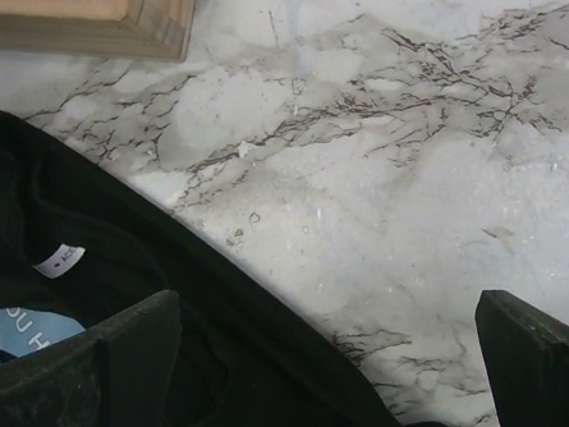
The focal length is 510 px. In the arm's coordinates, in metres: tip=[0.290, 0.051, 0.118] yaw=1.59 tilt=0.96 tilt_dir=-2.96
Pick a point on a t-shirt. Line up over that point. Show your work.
T-shirt: pixel (194, 350)
Spot straight below the gripper: (382, 285)
Offset right in the image ≈ -0.085 m
Offset up in the image ≈ -0.029 m
Image right, in the arm's axes = (cos(yaw), sin(yaw)) = (cos(1.59), sin(1.59)) = (-0.019, 1.000)
Image up, in the arm's axes = (-sin(yaw), cos(yaw)) = (-1.000, -0.019)
Move = offset right × image right + offset up × image up = -0.085 × (-0.019, 1.000) + (-0.029) × (-1.000, -0.019) = (0.031, -0.084) m
Target = tip + move = (0.290, 0.051) + (0.031, -0.084) = (0.321, -0.033) m
Distance to move = √(0.031² + (-0.084)²) = 0.090 m
Lined up already (within 0.02 m)? 0.090 ≥ 0.02, so no
